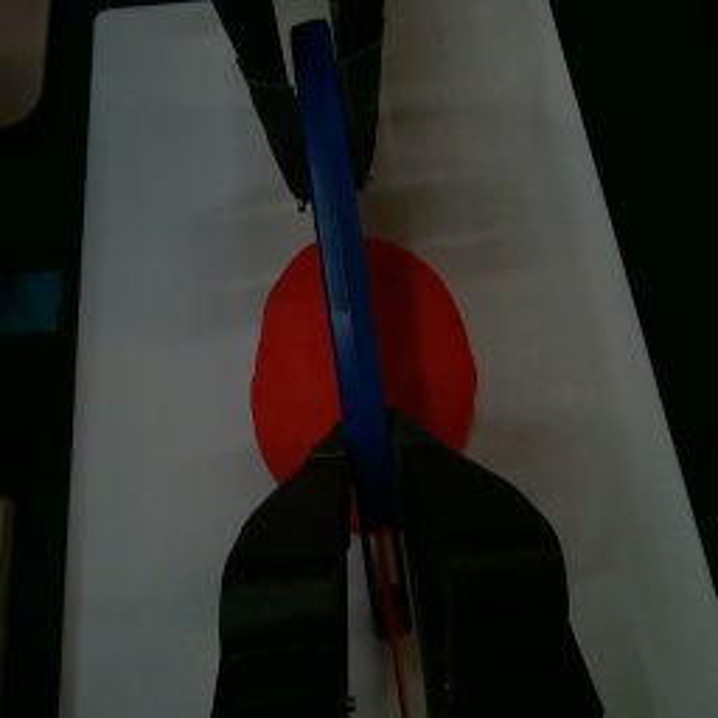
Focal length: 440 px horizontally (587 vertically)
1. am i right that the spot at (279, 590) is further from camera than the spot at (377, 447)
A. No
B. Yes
A
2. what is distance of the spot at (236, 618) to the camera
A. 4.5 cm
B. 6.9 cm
B
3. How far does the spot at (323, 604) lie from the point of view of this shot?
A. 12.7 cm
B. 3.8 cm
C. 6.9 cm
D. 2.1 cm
C
